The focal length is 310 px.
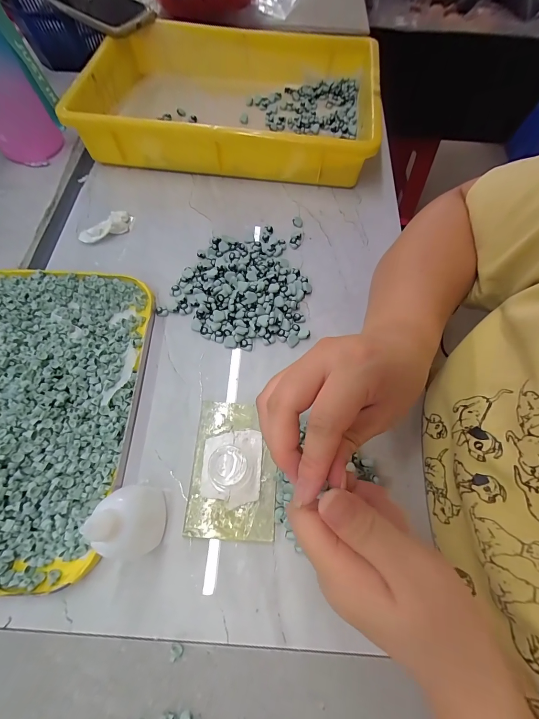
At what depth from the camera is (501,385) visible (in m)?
0.21

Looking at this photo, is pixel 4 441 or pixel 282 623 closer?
pixel 282 623

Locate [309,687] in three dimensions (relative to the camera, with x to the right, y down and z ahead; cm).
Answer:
(2.6, 21.4, 20.2)

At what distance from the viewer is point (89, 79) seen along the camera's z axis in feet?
1.26

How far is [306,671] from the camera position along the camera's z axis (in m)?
0.20

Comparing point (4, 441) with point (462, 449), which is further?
point (4, 441)

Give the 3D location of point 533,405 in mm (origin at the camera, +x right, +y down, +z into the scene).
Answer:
(156, 27, 182)

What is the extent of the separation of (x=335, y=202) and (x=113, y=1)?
0.44 meters

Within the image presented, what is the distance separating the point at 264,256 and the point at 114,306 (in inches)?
6.52

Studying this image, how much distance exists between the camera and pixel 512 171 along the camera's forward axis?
247 mm

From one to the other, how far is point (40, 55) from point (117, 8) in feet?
0.54

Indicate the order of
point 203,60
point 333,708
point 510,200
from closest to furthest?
1. point 333,708
2. point 510,200
3. point 203,60

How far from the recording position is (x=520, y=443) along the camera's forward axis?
18.8cm

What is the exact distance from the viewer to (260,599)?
223mm

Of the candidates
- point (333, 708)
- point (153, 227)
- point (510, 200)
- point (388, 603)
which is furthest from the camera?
point (153, 227)

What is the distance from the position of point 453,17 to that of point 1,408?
1.43m

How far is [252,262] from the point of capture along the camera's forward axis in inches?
13.38

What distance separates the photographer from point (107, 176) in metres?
0.40

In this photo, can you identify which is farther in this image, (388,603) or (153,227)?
(153,227)

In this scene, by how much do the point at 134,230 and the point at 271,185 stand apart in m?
0.18

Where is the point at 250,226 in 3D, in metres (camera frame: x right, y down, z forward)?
(-0.023, -0.157, 0.365)

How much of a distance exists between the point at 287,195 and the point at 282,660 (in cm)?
44.9

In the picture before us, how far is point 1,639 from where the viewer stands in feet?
0.70
